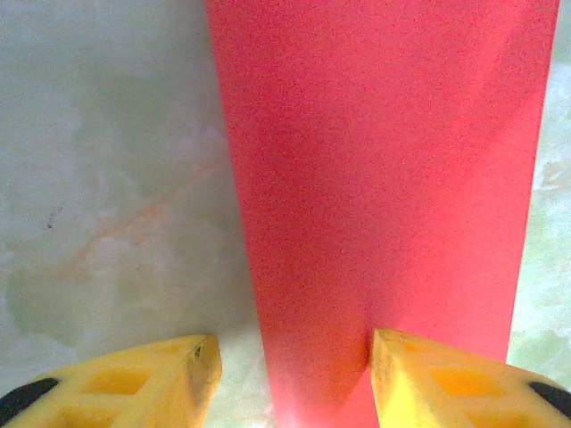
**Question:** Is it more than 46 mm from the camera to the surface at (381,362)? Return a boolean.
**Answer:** True

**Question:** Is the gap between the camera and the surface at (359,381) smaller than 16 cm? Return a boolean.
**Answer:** True

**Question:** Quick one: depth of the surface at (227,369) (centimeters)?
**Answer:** 9.5 cm

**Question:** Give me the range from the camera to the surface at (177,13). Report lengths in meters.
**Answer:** 0.066 m

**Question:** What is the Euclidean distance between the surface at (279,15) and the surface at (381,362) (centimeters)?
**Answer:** 8.1 cm

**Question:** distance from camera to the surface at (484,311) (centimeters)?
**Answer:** 11.9 cm

